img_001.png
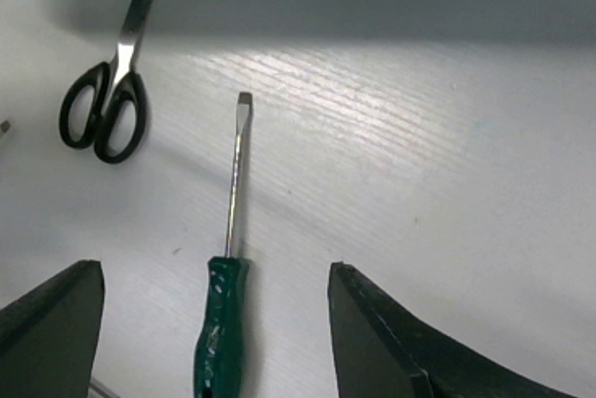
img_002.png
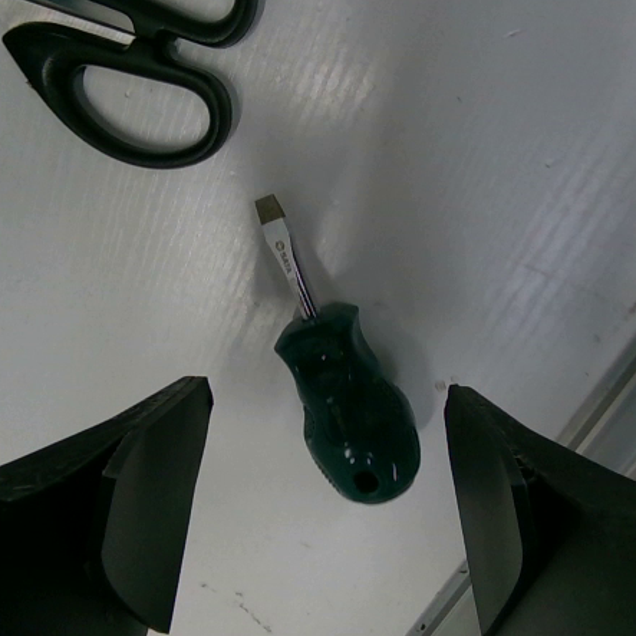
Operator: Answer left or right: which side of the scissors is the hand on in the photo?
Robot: right
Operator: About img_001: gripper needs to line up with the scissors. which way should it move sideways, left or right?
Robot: left
